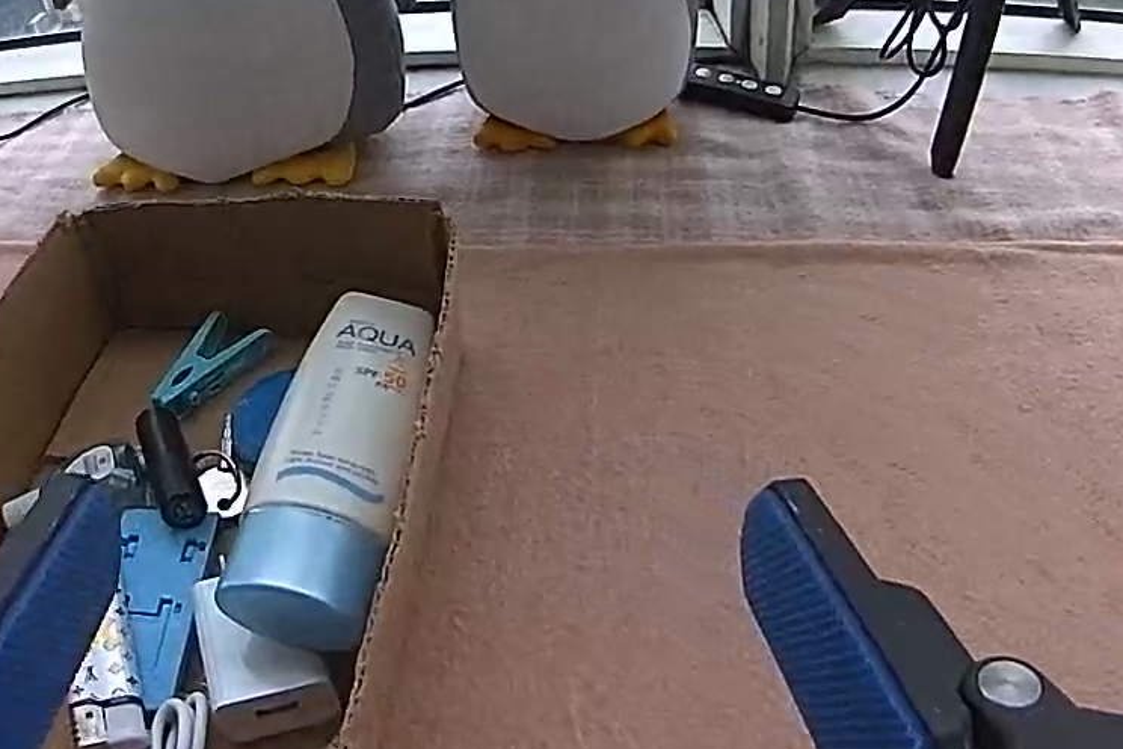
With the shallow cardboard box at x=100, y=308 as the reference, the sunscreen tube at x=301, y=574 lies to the right in the picture.
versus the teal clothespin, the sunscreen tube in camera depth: closer
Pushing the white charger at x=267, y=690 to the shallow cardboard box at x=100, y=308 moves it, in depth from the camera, farther
